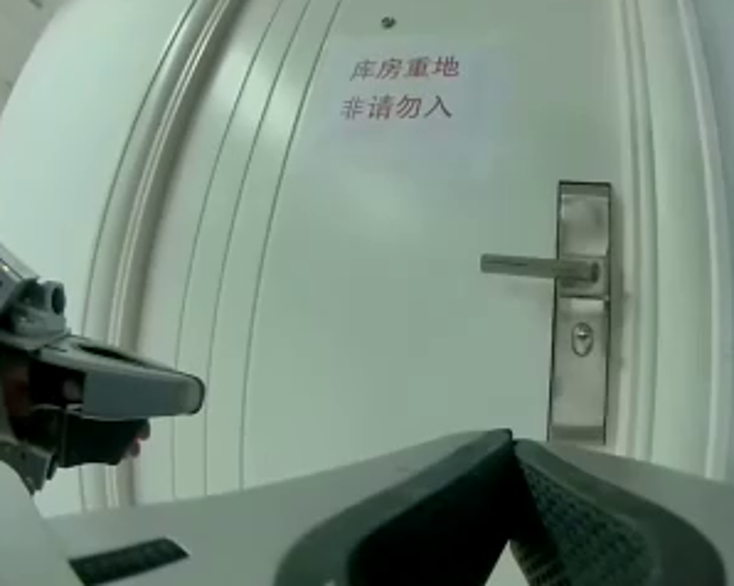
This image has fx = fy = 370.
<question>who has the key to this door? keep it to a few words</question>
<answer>can't tell from the photo</answer>
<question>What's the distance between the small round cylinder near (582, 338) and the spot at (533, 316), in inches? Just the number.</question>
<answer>2.7</answer>
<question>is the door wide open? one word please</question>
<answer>no</answer>
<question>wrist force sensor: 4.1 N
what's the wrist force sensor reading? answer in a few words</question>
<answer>4.1 N</answer>
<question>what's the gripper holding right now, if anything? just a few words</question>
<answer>nothing, it's empty</answer>
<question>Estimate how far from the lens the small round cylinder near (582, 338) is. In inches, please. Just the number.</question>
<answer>15.2</answer>
